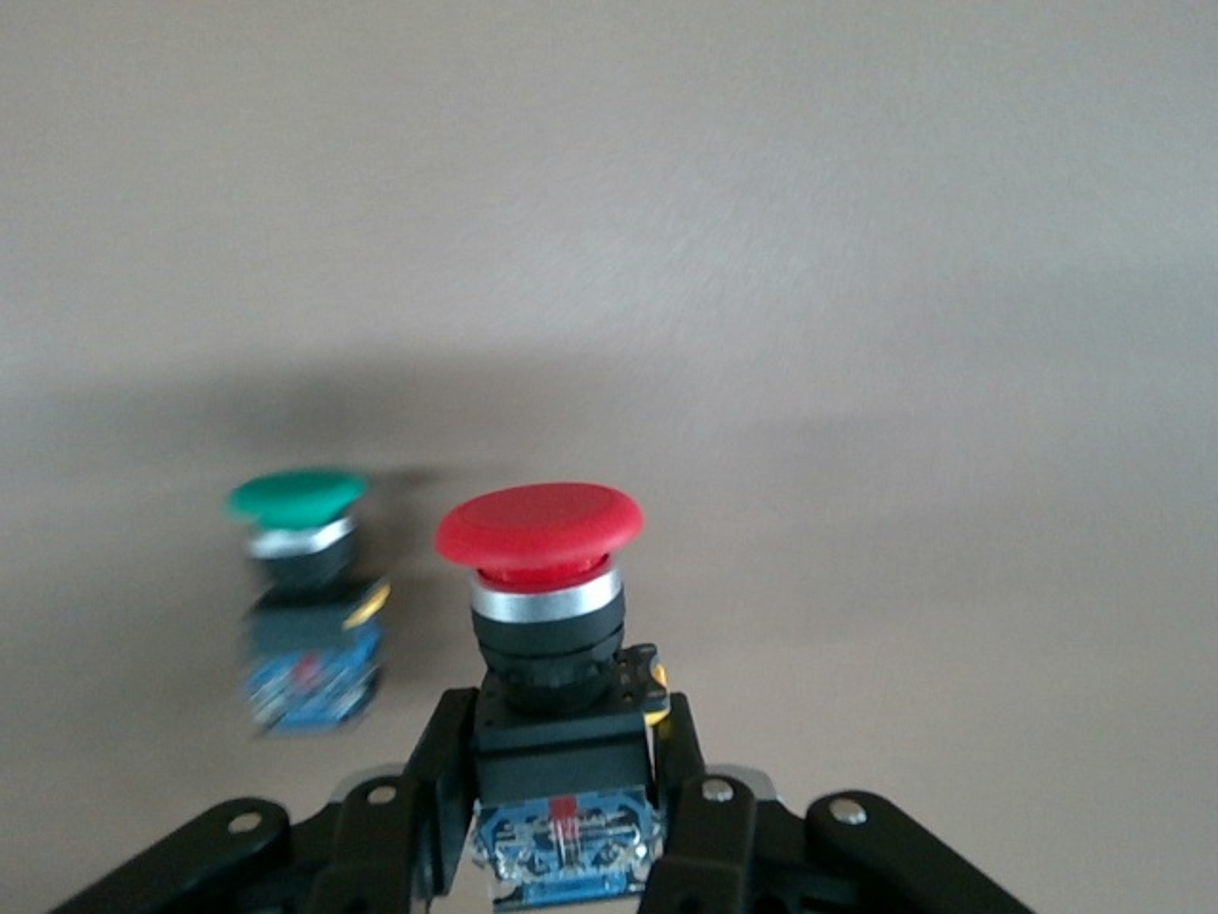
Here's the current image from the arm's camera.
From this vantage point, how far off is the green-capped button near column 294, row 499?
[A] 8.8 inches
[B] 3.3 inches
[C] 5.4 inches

A

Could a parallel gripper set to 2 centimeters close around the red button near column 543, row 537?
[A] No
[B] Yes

A

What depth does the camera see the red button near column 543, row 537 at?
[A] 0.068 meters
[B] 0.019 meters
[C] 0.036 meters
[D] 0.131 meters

D

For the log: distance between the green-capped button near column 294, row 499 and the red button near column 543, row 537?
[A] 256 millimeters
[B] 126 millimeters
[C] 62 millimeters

B

